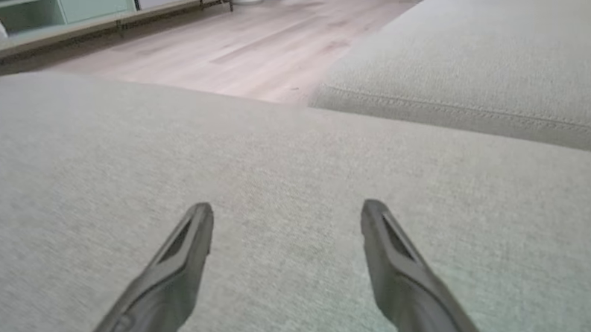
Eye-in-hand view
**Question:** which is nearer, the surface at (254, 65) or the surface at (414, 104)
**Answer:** the surface at (414, 104)

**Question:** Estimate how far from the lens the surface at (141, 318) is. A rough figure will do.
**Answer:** 0.07 m

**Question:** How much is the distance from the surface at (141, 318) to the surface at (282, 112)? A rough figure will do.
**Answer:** 0.26 m

